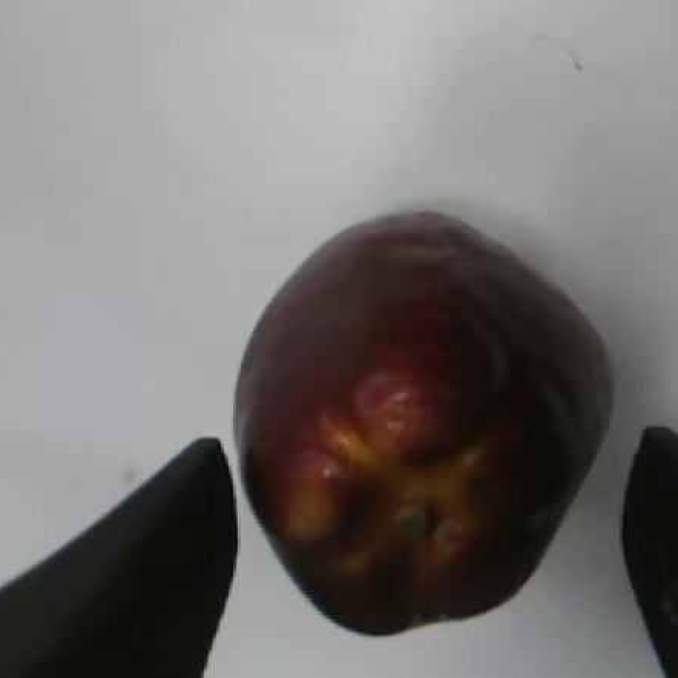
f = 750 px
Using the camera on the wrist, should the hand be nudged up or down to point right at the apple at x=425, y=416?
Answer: Up.
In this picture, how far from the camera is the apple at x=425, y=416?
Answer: 9.7 centimeters.
